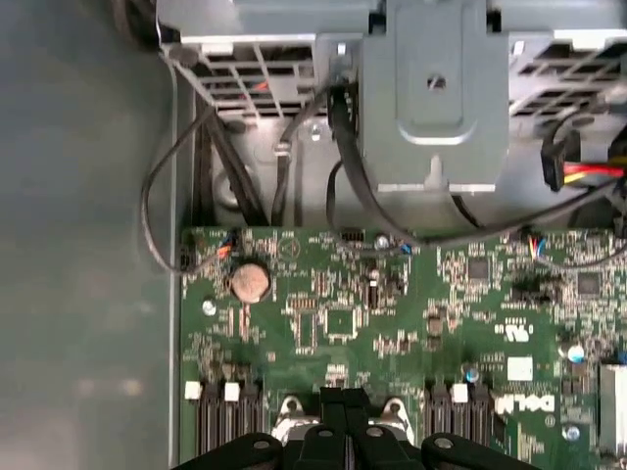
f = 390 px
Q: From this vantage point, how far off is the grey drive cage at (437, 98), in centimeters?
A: 12.8 centimeters
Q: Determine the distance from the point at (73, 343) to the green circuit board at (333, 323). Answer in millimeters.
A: 122 millimeters
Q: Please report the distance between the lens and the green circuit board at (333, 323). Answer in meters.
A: 0.209 meters
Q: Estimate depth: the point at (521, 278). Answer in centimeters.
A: 20.5 centimeters
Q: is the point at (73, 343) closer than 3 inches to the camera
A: nope
